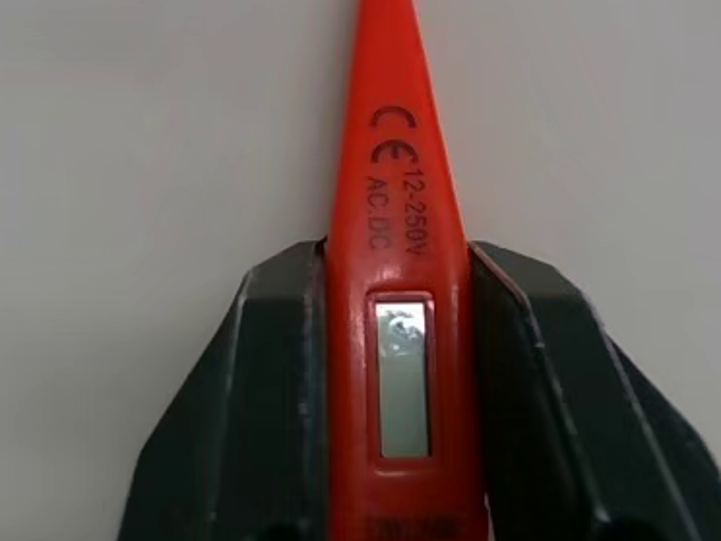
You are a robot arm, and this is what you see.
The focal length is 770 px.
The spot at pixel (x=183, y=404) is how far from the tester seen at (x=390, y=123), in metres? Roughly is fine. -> roughly 0.04 m
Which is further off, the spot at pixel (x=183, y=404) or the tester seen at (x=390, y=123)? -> the tester seen at (x=390, y=123)
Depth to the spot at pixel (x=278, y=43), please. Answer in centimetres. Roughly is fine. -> roughly 11 cm
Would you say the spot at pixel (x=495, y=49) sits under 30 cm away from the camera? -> yes
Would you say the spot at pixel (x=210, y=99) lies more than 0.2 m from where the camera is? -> no
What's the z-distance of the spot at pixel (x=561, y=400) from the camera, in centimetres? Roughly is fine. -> roughly 6 cm
